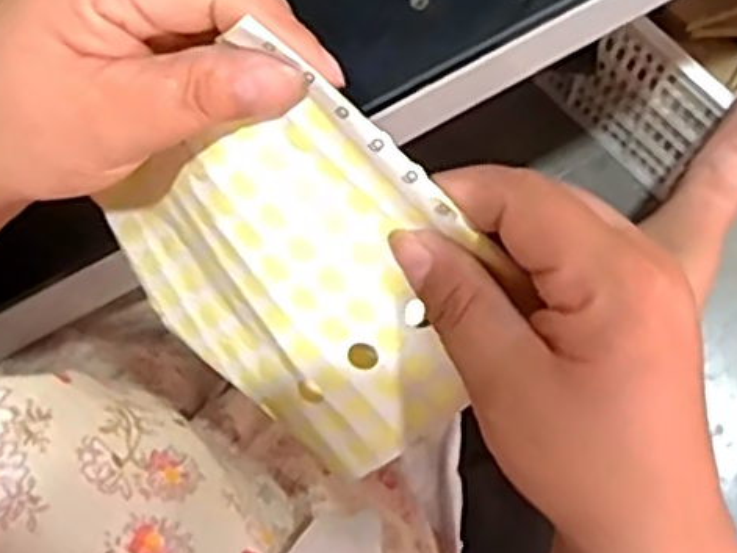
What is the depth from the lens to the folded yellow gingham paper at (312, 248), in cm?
30.8
